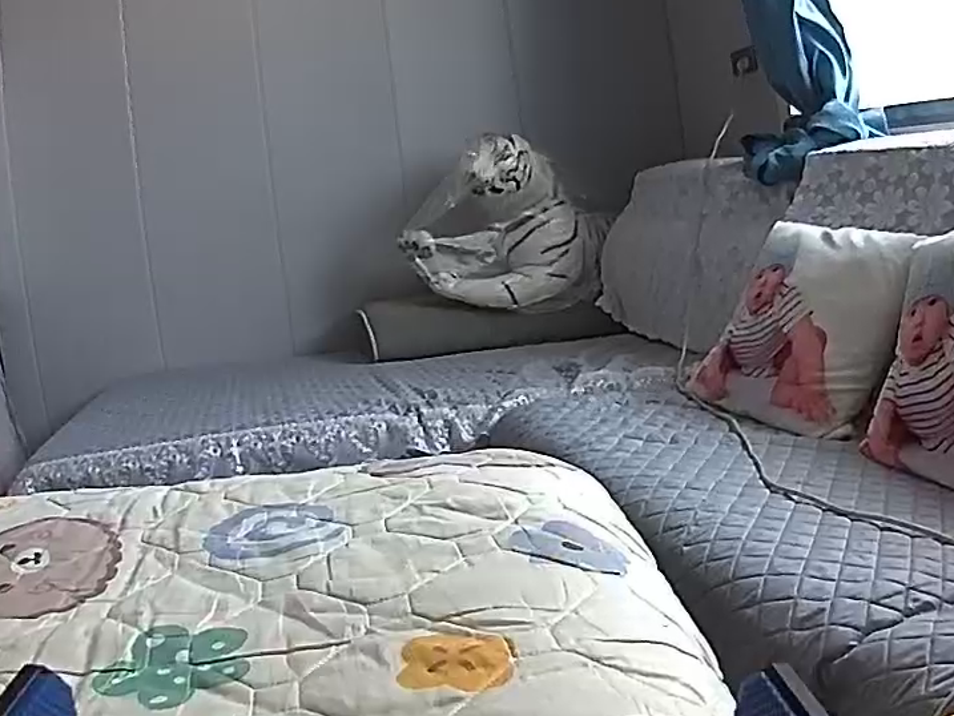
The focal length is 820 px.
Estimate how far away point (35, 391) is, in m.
2.357
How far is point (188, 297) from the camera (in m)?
2.390
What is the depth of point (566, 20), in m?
2.398
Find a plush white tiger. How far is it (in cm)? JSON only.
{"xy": [502, 234], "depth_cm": 226.0}
